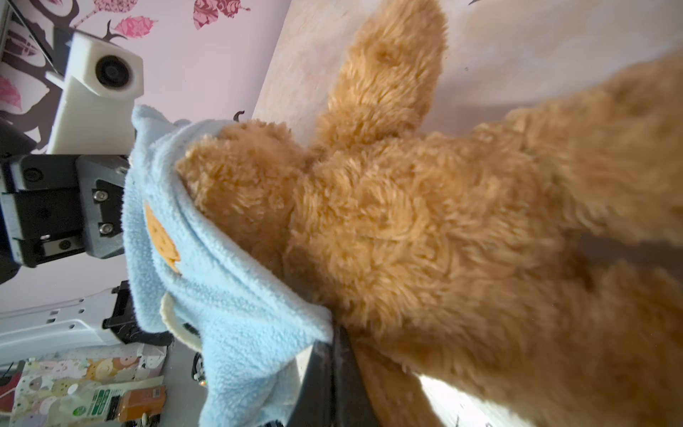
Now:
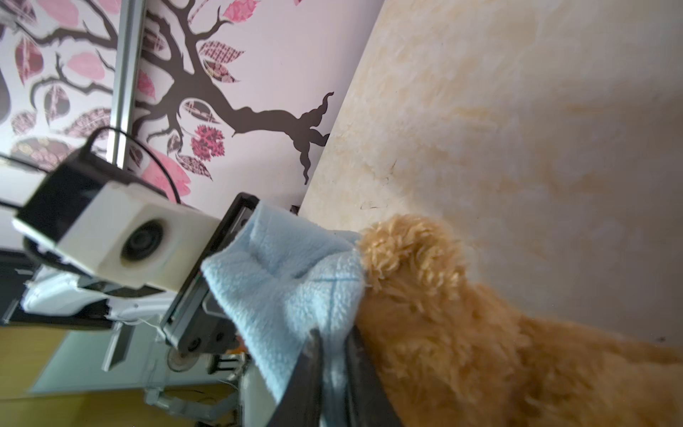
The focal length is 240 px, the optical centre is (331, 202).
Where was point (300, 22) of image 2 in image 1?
[203, 45]
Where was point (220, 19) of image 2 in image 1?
[111, 33]
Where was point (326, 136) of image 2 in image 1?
hidden
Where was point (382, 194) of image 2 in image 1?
hidden
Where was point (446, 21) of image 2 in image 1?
[319, 35]
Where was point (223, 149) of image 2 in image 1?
hidden
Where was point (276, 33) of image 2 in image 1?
[178, 52]
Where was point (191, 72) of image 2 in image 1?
hidden
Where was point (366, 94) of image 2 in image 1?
[268, 104]
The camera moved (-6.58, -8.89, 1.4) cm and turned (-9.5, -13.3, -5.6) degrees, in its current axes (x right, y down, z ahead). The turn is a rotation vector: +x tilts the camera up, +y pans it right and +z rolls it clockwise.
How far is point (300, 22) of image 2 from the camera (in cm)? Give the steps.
Same point in image 1: (203, 45)
Lens distortion: small, but non-square pixels can throw off triangulation
Estimated depth ≈ 55.4 cm
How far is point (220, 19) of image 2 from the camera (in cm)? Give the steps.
Same point in image 1: (111, 33)
Lens distortion: small, but non-square pixels can throw off triangulation
Estimated depth ≈ 50.8 cm
